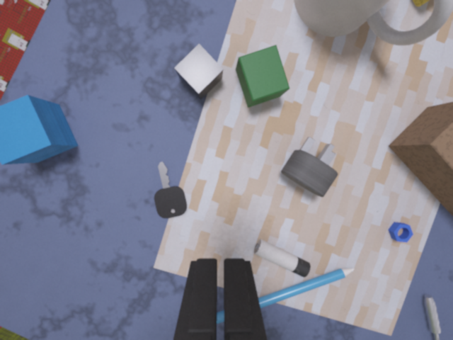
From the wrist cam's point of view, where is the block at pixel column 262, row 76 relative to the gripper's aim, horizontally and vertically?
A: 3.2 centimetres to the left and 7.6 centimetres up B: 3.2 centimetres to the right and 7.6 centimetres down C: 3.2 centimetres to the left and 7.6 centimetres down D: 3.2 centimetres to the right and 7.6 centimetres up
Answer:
D
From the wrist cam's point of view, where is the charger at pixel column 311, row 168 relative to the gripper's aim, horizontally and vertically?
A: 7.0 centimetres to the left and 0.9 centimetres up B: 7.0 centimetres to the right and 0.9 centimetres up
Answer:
B
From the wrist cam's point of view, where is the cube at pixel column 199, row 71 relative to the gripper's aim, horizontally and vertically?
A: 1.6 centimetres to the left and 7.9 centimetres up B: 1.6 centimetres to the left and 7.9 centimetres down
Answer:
A
